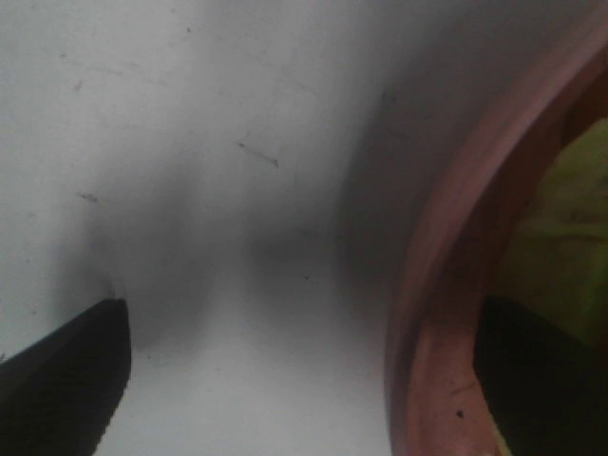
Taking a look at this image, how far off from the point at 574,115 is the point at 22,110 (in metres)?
0.120

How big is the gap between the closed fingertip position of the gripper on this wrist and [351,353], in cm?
2.8

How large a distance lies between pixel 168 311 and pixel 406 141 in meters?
0.078

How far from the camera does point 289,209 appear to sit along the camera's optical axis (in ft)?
0.402

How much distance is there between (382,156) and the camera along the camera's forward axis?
0.394 ft

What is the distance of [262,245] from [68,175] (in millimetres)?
50

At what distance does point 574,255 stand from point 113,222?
11.0 cm

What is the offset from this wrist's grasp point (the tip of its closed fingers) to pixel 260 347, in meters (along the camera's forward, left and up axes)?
(0.017, 0.013, -0.008)

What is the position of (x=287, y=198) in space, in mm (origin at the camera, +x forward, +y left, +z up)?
(121, 4, 3)

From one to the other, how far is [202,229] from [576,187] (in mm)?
88

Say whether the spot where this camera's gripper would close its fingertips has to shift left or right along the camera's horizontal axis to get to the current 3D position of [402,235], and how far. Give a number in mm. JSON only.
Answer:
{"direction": "right", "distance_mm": 26}

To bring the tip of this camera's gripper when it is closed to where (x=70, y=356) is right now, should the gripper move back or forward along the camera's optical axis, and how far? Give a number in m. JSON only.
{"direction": "back", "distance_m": 0.030}

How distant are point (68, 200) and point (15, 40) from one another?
1.45 inches

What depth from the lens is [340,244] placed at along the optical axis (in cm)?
12.8

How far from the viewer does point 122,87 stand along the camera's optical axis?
0.352 feet

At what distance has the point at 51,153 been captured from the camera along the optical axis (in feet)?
0.365

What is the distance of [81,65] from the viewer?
105 mm

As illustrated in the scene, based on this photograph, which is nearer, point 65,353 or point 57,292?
point 65,353

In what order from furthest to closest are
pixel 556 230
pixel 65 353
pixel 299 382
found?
pixel 299 382, pixel 556 230, pixel 65 353

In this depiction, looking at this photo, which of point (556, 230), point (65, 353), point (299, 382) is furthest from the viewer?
point (299, 382)

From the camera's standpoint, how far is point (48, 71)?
0.343ft

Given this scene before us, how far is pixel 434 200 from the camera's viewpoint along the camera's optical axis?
4.80 inches

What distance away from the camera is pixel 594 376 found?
8.1 centimetres

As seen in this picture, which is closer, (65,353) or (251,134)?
(65,353)

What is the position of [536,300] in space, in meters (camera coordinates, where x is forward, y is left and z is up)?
(0.113, -0.055, -0.022)

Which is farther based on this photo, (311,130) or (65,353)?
(311,130)

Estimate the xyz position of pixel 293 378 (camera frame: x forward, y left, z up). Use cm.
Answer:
(14.3, 0.3, -5.1)
